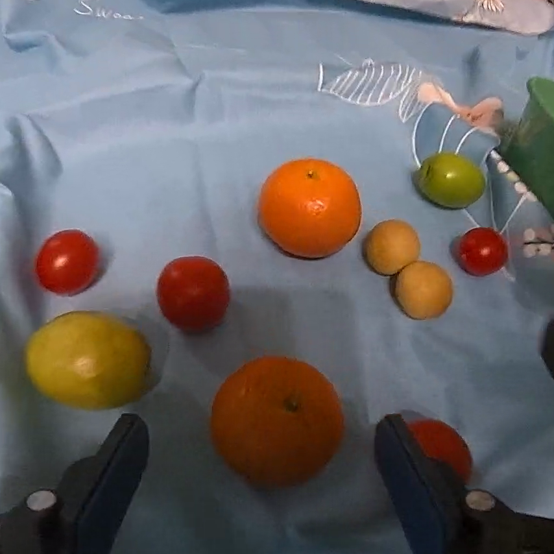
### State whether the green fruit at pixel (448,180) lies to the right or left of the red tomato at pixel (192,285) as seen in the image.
Right

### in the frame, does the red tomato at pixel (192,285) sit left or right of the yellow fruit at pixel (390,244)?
Left

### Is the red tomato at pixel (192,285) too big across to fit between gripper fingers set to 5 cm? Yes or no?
No

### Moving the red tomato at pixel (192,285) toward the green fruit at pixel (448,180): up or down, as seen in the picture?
Up

